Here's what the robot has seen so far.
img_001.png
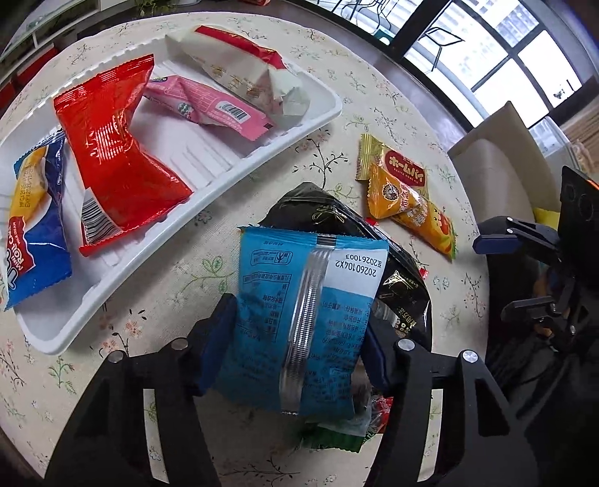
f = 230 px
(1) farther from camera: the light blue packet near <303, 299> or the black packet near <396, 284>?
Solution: The black packet
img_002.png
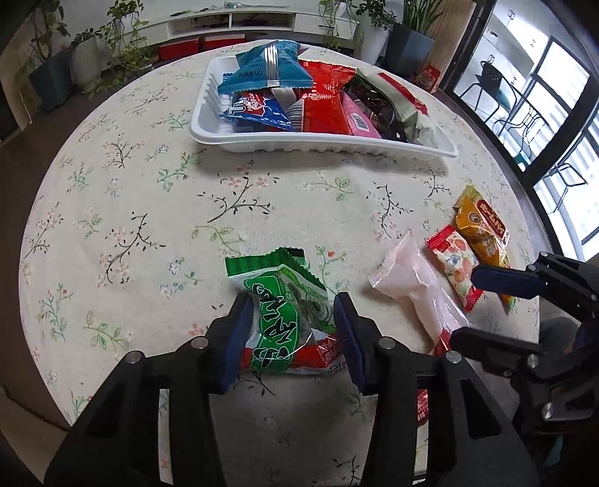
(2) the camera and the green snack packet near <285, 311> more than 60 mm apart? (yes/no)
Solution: Yes
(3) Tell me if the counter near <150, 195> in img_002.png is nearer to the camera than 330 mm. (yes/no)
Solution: Yes
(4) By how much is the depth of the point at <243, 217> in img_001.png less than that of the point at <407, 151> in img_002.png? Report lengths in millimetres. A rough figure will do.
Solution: 76 mm
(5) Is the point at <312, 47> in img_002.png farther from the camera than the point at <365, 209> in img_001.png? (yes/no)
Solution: Yes
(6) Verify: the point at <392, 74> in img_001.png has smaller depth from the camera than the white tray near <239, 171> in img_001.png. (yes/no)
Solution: No
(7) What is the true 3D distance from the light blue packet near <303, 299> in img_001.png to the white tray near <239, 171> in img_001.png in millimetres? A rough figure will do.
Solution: 71 mm
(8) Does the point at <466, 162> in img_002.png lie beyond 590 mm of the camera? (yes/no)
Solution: No
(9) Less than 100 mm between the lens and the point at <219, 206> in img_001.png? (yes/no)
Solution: No
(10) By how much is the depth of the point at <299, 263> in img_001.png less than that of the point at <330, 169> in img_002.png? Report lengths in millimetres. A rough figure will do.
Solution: 89 mm
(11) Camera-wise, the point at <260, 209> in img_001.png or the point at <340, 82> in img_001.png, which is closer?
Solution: The point at <260, 209> in img_001.png
